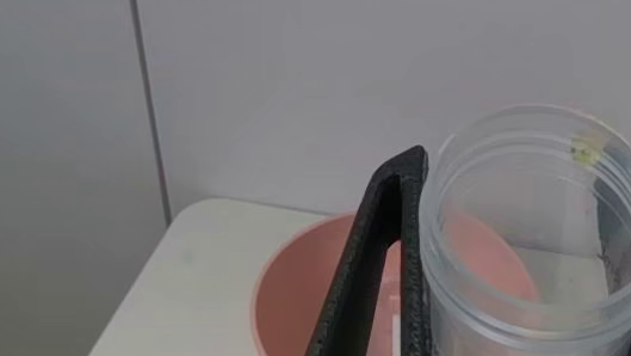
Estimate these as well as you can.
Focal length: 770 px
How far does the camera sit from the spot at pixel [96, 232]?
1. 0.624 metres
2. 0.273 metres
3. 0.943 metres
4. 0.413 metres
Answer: 1. 0.624 metres
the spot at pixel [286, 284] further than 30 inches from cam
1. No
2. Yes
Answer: 1. No
